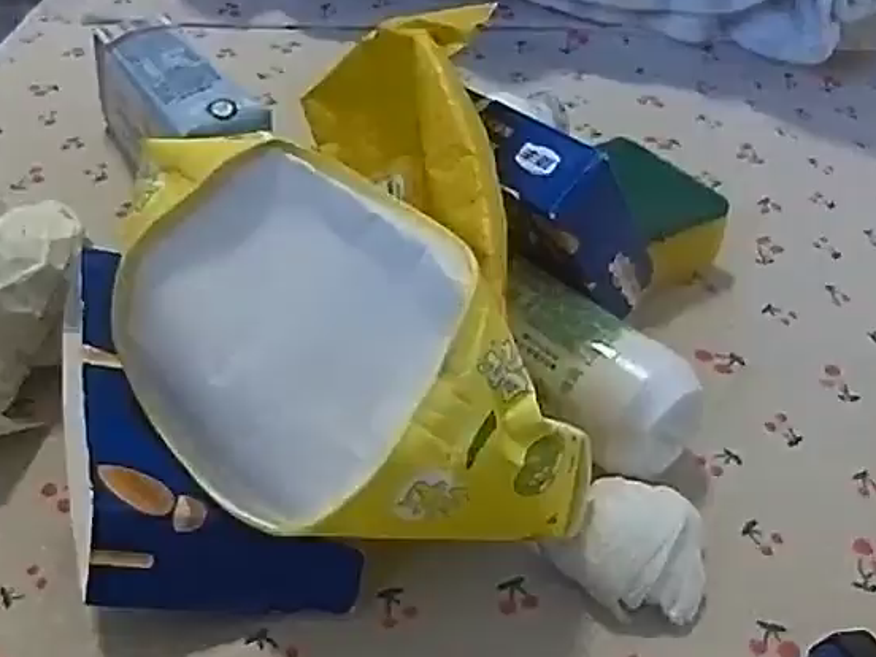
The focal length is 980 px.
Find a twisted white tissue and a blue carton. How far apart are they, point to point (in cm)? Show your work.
Twisted white tissue: pixel (638, 548), depth ≈ 22.9 cm
Blue carton: pixel (153, 540), depth ≈ 21.2 cm
Gap in the image plane ≈ 11.3 cm
Depth gap = 22.9 − 21.2 = 1.7 cm
Straight-line distance = √(gap in the image plane² + depth gap²) = √(11.3² + 1.7²) = 11.4 cm
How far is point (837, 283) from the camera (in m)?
0.352
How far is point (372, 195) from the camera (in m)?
0.215
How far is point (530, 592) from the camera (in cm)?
24.0
